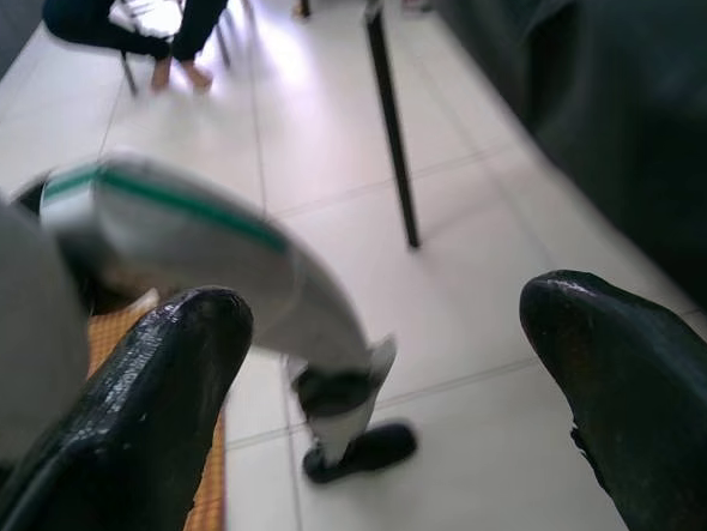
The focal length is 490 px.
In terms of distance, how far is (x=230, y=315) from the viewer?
0.094 m

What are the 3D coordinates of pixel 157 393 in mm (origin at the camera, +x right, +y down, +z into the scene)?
(-27, 18, 66)

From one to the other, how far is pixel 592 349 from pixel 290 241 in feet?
0.912

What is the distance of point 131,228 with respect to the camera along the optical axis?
0.248 m

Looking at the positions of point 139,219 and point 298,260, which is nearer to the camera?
point 139,219

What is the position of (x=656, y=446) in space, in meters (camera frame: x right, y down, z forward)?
(0.042, 0.025, 0.068)

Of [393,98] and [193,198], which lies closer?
[193,198]

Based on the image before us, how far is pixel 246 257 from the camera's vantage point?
0.305m

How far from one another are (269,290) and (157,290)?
0.246ft

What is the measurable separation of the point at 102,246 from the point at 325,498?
66.5 centimetres

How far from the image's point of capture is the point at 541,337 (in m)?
0.099

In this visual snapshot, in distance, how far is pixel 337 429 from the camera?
22.00 inches

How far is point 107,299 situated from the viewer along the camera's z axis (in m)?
0.272

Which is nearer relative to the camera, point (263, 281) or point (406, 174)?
point (263, 281)

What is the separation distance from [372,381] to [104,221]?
0.344m

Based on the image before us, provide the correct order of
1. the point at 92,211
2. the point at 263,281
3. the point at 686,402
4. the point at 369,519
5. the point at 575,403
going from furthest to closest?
the point at 369,519 → the point at 263,281 → the point at 92,211 → the point at 575,403 → the point at 686,402

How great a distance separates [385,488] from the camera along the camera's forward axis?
0.780 meters

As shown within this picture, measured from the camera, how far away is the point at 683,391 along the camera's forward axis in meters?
0.064

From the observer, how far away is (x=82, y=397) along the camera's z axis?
6.3 centimetres

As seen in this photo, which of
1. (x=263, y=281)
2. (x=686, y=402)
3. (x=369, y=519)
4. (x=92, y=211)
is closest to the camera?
(x=686, y=402)

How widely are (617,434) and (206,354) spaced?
68 millimetres

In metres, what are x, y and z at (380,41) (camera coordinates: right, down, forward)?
(0.039, -0.333, 0.704)

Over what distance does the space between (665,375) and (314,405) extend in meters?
0.474
